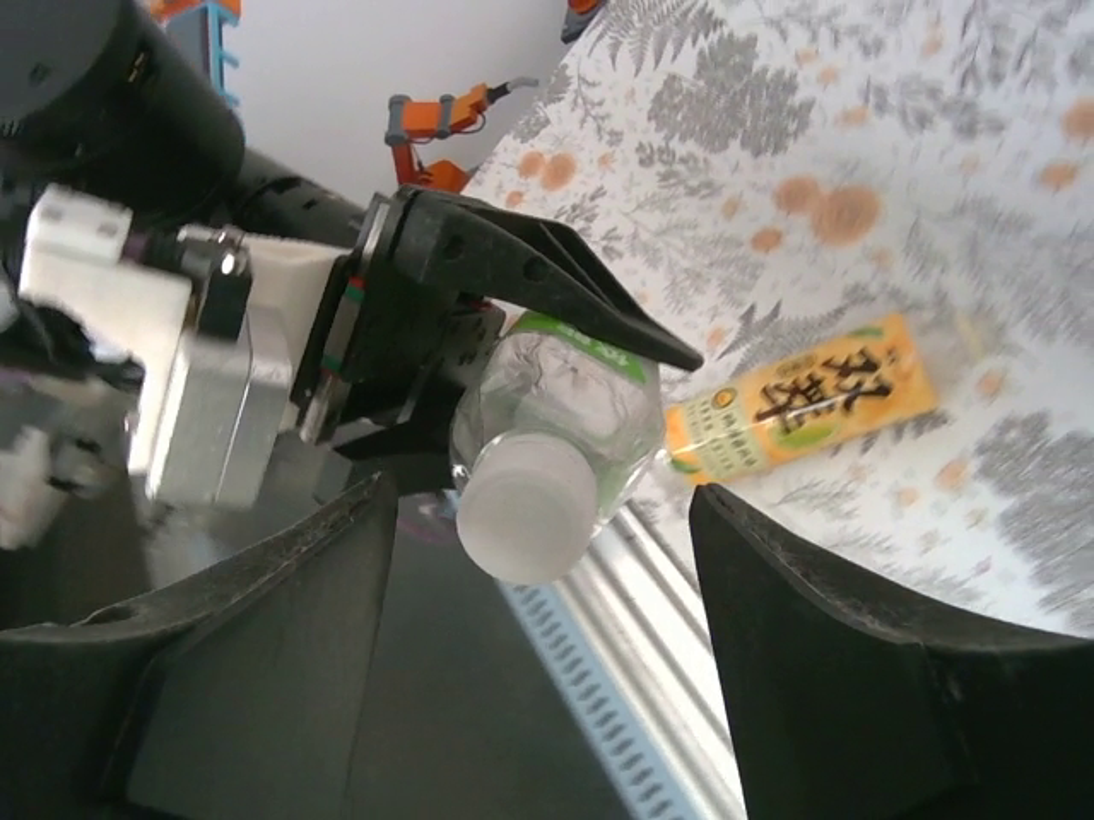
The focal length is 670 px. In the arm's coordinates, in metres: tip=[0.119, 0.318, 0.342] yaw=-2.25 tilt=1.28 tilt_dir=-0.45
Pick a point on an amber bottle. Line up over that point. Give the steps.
Amber bottle: at (802, 397)
Where the gripper would land: (552, 496)
Offset right in the image ≈ -0.015 m, ignoring height (the point only appears right of the landing spot because of the viewpoint)
Offset up in the image ≈ 0.104 m
Image right, in the arm's axes = (cos(yaw), sin(yaw)) = (cos(-2.25), sin(-2.25)) = (-0.628, -0.778)
Image up, in the arm's axes = (-sin(yaw), cos(yaw)) = (0.778, -0.628)
Move = offset right · image right + offset up · image up = -0.015 · (-0.628, -0.778) + 0.104 · (0.778, -0.628) = (0.090, -0.054) m
Target = tip + move = (0.119, 0.318) + (0.090, -0.054) = (0.209, 0.264) m
Length of the move = √(0.090² + (-0.054)²) = 0.105 m
Lined up already (within 0.02 m)? 0.105 ≥ 0.02, so no
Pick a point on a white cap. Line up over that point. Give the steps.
White cap: at (529, 503)
Where the gripper would land: (552, 496)
Offset right in the image ≈ -0.006 m
Offset up in the image ≈ -0.001 m
Image right, in the arm's axes = (cos(yaw), sin(yaw)) = (cos(-2.25), sin(-2.25)) = (-0.628, -0.778)
Image up, in the arm's axes = (-sin(yaw), cos(yaw)) = (0.778, -0.628)
Move = offset right · image right + offset up · image up = -0.006 · (-0.628, -0.778) + (-0.001) · (0.778, -0.628) = (0.003, 0.005) m
Target = tip + move = (0.119, 0.318) + (0.003, 0.005) = (0.122, 0.323) m
Length of the move = √(0.003² + 0.005²) = 0.006 m
Lined up already (within 0.02 m)? 0.006 < 0.02, so yes
